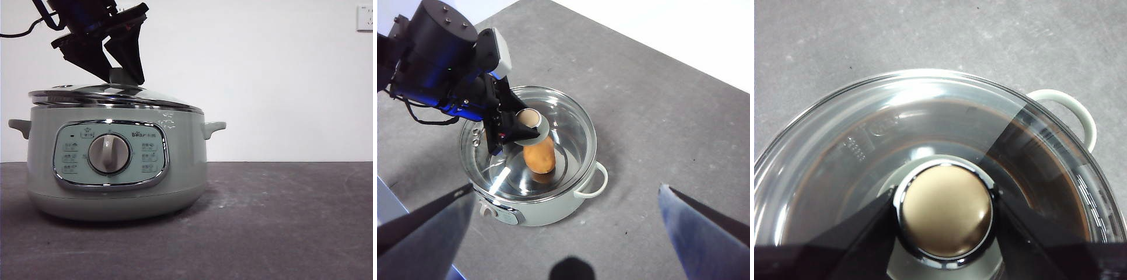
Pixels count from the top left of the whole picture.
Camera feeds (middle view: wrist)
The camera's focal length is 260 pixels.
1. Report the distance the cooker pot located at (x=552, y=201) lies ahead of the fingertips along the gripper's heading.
9.5in or so.
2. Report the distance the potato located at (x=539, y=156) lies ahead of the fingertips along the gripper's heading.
13.1in or so.
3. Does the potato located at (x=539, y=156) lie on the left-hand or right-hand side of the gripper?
Left, judging by the image.
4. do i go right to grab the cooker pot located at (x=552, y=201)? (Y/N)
N.
